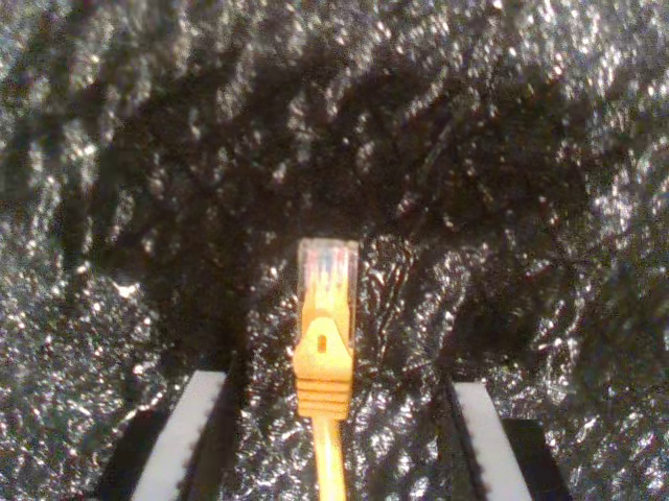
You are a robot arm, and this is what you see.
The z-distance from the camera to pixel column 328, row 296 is 12 centimetres.
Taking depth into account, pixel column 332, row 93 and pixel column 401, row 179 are 2 centimetres apart.
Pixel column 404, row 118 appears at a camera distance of 12 centimetres.
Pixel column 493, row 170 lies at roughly 12 centimetres from the camera.
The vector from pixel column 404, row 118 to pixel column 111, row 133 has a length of 5 centimetres.
